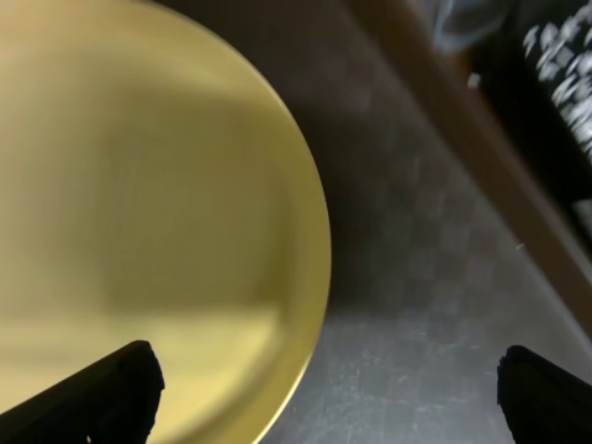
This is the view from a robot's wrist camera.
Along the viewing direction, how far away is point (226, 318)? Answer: 160 mm
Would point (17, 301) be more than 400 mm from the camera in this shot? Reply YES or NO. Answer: NO
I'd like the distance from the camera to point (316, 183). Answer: 148 mm
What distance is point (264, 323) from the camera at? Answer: 157 mm
